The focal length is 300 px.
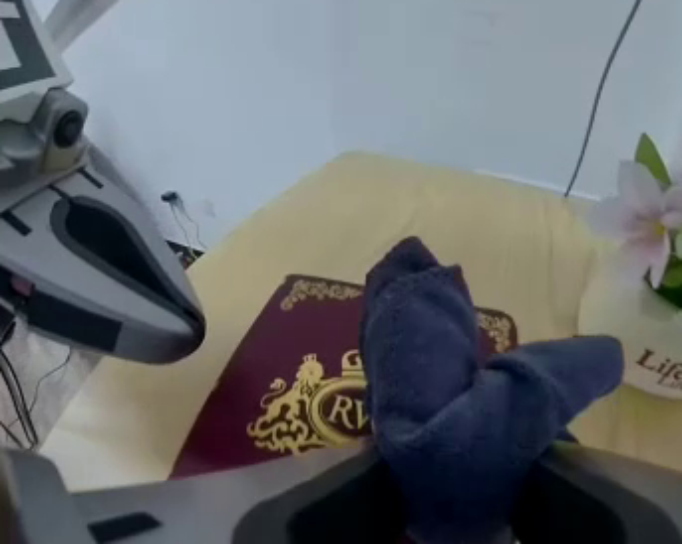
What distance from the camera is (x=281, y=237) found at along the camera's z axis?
12.96 inches

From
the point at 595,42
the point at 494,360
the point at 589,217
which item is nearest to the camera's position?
the point at 494,360

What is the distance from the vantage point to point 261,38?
26.67 inches

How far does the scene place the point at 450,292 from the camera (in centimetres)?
10.5

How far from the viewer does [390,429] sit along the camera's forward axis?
0.084 metres

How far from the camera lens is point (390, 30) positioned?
48.7 cm

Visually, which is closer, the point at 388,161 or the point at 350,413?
the point at 350,413

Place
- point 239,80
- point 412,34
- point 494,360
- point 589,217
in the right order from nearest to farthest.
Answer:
1. point 494,360
2. point 589,217
3. point 412,34
4. point 239,80

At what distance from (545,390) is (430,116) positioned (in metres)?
0.588

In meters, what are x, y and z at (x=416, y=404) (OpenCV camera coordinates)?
(0.021, 0.041, 0.085)

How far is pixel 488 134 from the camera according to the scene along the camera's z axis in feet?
1.604

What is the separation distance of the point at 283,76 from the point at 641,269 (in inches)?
31.75

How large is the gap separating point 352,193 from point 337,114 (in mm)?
375

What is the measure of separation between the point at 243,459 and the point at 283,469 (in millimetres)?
67

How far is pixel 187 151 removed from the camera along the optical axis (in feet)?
3.559

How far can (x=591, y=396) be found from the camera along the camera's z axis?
7.1cm

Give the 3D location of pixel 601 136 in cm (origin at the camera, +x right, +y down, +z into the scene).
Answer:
(41.9, -25.1, 35.8)

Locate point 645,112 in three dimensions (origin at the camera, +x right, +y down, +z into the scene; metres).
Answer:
(0.458, -0.283, 0.287)

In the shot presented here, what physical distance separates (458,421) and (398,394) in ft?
0.074

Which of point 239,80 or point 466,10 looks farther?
point 239,80

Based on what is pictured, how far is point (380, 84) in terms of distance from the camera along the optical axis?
1.837 ft

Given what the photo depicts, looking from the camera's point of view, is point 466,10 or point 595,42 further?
point 466,10

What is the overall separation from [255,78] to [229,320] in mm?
732
